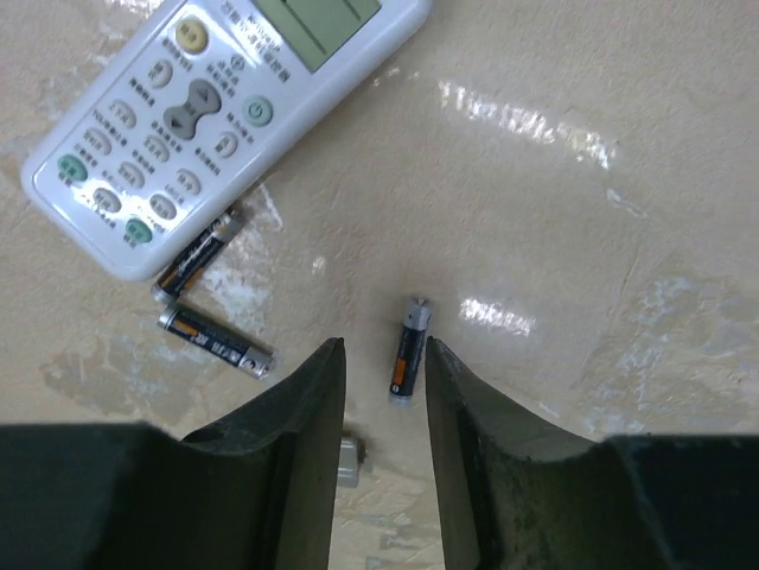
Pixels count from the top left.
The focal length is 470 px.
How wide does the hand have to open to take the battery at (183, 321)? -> Approximately 1.1 centimetres.
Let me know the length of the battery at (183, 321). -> Approximately 4.4 centimetres.
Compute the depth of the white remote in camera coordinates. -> Approximately 12.9 centimetres.
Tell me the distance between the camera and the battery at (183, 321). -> Approximately 16.9 centimetres.
